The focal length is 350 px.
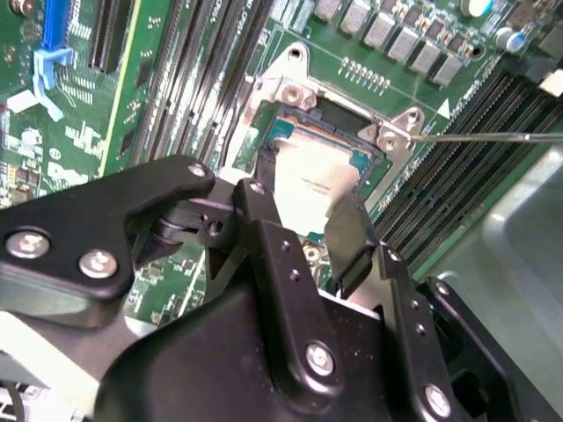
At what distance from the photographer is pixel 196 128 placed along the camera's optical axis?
5.94 inches

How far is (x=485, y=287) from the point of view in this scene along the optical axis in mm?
162

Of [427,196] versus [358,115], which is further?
[427,196]

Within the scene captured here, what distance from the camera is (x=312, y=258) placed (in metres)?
0.18

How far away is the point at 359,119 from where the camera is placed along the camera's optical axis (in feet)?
0.48

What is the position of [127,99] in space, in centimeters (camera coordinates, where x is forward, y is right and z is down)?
(12.2, -5.4, -3.8)

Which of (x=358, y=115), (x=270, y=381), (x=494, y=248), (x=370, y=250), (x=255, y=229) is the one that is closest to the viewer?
(x=270, y=381)

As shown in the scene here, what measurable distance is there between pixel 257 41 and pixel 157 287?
0.15 m

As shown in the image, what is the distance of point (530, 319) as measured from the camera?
0.451 feet

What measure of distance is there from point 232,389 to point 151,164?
6.5 cm

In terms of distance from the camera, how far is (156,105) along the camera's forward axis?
0.14m

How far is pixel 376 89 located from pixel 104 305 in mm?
126

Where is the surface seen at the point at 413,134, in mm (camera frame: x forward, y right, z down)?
(151, 57, -32)

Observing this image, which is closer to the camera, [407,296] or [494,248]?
[407,296]

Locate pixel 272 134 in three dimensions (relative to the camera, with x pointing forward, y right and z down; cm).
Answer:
(14.8, -0.4, -3.2)

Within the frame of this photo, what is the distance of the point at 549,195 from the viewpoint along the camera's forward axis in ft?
0.50

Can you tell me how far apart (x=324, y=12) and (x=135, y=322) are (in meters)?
0.21

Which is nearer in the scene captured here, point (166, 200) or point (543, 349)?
point (166, 200)

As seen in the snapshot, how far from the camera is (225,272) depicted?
10.1cm

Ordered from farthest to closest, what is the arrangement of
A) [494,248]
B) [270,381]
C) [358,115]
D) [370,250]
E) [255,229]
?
1. [494,248]
2. [358,115]
3. [370,250]
4. [255,229]
5. [270,381]

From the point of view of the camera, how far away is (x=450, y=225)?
0.18 meters
